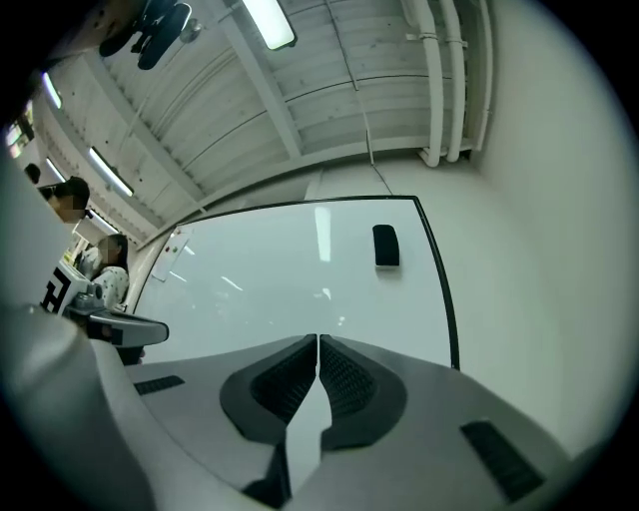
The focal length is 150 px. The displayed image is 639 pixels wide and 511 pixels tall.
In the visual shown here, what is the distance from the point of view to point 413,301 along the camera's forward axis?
0.28 m

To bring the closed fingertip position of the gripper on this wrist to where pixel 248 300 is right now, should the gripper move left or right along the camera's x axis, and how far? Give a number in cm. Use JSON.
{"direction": "left", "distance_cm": 17.0}

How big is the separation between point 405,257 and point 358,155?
1.44m

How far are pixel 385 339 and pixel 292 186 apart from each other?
61.47 inches

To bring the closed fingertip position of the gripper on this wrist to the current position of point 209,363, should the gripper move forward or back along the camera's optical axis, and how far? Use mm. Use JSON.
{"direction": "back", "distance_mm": 48}

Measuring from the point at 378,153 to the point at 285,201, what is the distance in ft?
3.65

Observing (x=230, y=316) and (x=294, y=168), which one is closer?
(x=230, y=316)

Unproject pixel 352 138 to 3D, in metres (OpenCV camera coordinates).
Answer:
(0.328, -1.150, 1.220)

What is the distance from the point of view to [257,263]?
1.330 ft

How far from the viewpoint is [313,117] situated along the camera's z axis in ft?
3.61

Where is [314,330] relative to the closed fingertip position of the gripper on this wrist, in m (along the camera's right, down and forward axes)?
(-0.003, 0.096, 0.180)

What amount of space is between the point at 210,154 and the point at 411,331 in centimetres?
238.5

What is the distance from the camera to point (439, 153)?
0.87 m

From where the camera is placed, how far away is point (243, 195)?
1.71 metres

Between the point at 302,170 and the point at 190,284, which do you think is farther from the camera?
the point at 302,170

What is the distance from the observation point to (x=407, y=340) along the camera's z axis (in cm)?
24.0

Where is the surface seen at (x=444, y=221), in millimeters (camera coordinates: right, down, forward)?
(722, -208, 708)

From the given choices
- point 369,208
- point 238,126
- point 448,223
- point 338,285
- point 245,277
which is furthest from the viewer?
point 238,126

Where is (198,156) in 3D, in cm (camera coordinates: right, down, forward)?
(-155.8, -130.6, 142.1)

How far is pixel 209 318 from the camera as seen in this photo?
1.119ft

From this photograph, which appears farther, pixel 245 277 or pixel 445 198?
pixel 445 198

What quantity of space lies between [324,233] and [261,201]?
1537mm

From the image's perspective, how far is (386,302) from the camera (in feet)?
0.94

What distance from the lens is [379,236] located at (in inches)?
13.44

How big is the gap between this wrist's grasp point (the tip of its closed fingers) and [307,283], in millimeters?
239

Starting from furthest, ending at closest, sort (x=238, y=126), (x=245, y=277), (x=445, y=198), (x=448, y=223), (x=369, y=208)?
(x=238, y=126) > (x=445, y=198) > (x=448, y=223) > (x=369, y=208) > (x=245, y=277)

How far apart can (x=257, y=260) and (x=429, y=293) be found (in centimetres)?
43.9
